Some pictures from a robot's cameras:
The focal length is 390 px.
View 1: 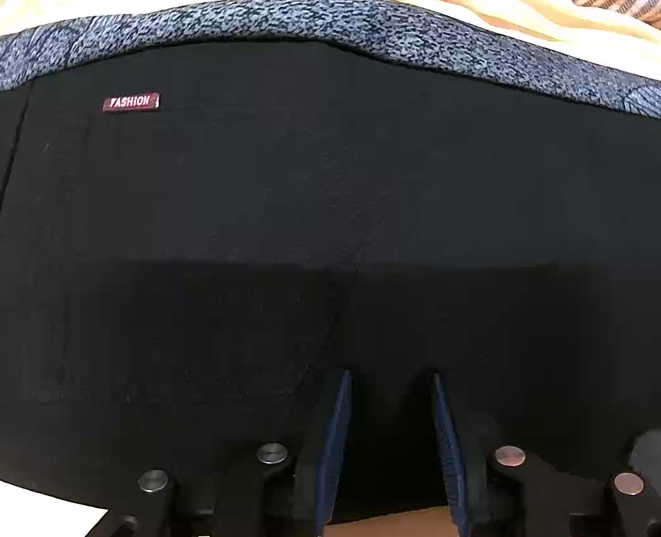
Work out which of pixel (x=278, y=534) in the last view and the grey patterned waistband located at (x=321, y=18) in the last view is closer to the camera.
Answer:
pixel (x=278, y=534) in the last view
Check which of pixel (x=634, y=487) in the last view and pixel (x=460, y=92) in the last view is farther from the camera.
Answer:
pixel (x=460, y=92) in the last view
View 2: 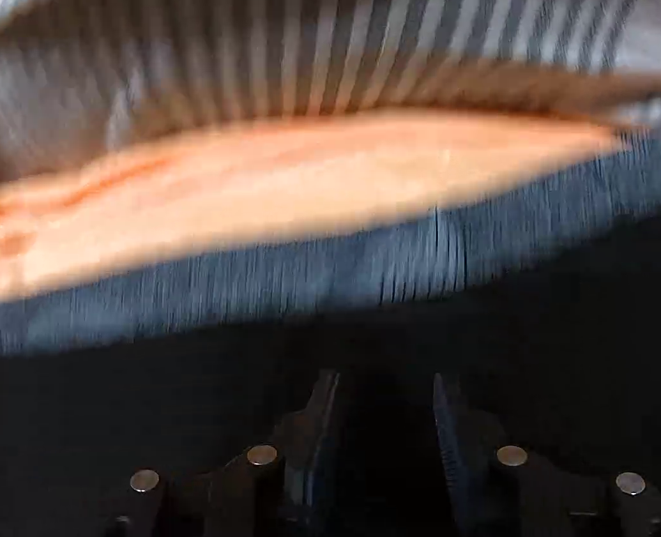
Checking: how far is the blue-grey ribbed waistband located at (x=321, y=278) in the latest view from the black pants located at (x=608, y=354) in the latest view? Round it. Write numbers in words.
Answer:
twelve centimetres
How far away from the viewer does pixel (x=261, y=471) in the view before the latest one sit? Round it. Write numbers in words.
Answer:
seven centimetres
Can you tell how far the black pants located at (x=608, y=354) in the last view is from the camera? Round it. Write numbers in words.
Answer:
thirteen centimetres
